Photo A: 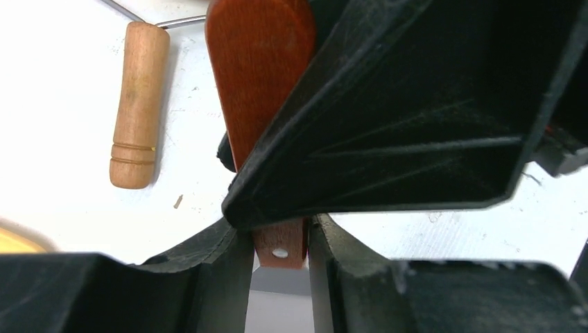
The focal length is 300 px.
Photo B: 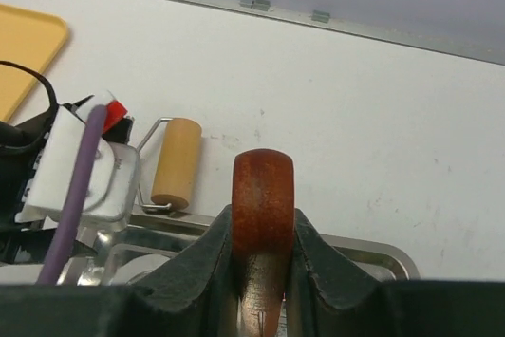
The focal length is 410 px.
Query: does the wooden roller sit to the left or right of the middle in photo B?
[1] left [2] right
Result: [1]
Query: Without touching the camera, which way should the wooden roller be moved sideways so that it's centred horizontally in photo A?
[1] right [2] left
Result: [1]
